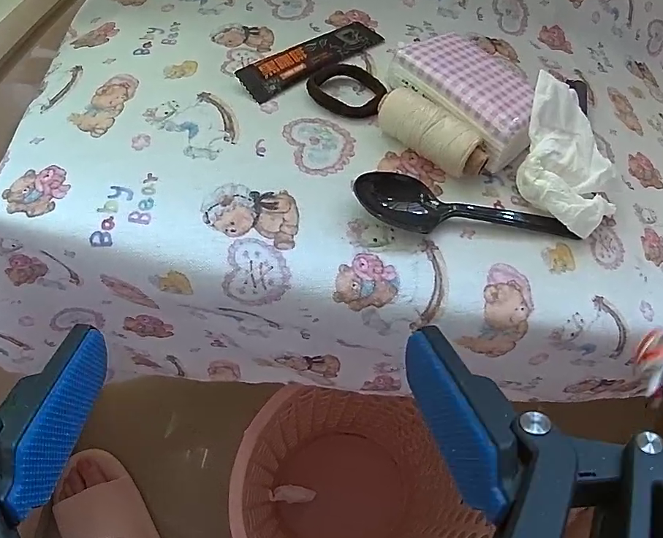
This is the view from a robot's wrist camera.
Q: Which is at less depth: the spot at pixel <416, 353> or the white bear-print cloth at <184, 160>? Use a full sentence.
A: Of the white bear-print cloth at <184, 160> and the spot at pixel <416, 353>, the one nearer the lens is the spot at pixel <416, 353>.
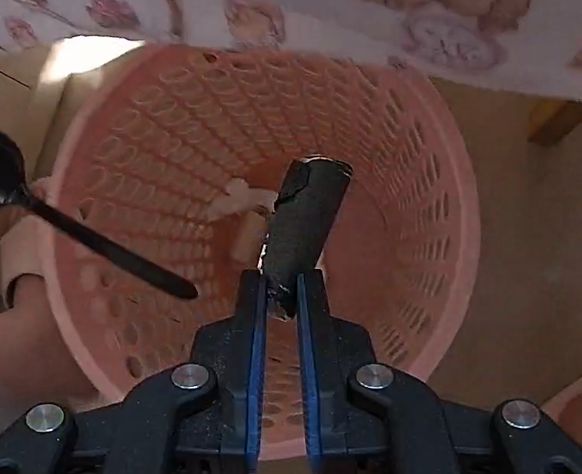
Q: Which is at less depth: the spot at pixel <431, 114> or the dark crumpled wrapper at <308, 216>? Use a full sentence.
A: Of the dark crumpled wrapper at <308, 216> and the spot at pixel <431, 114>, the one nearer the lens is the dark crumpled wrapper at <308, 216>.
